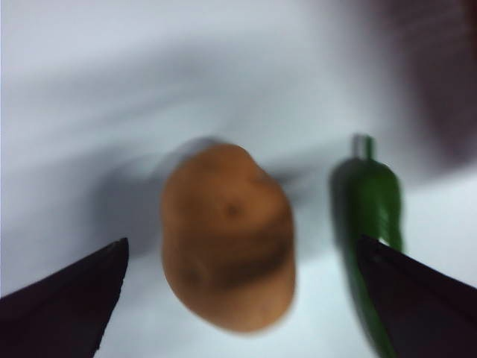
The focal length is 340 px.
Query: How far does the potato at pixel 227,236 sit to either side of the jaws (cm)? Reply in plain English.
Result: 0.7 centimetres left, approximately.
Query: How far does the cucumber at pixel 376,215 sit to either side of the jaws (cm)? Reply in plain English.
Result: 7.5 centimetres right, approximately.
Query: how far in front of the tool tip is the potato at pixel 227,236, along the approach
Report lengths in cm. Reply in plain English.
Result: Around 1.9 centimetres to go.
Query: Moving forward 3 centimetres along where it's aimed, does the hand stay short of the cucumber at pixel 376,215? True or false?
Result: true
